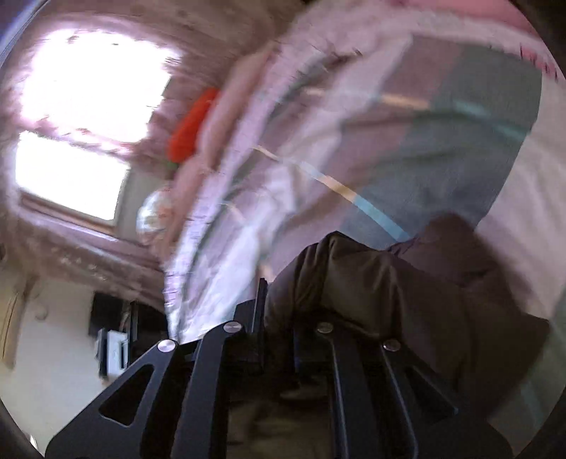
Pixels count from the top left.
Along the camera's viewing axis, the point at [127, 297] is 1.362m out.
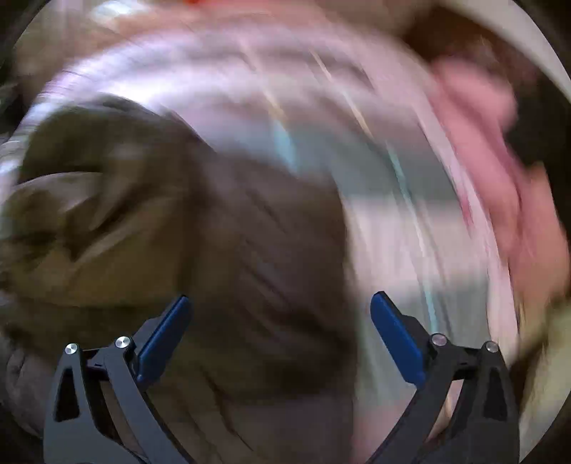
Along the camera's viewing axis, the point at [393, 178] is 0.367m out.
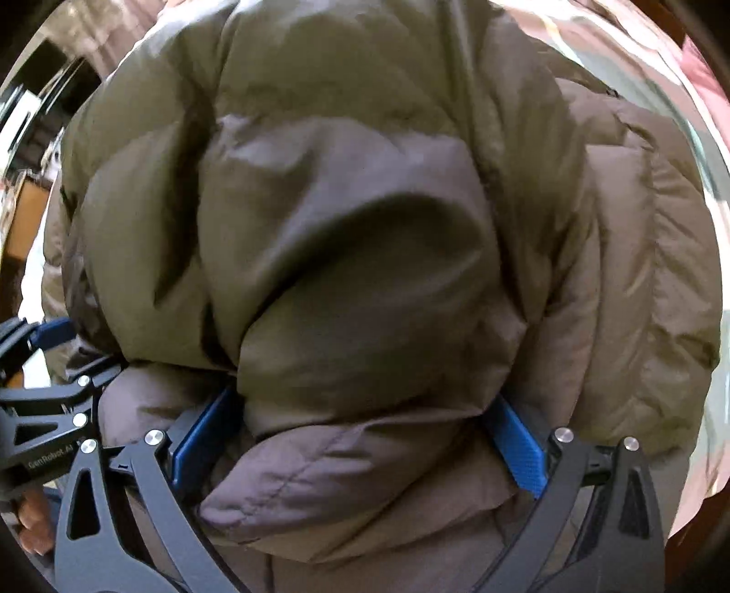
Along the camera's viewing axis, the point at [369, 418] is 0.069m out.
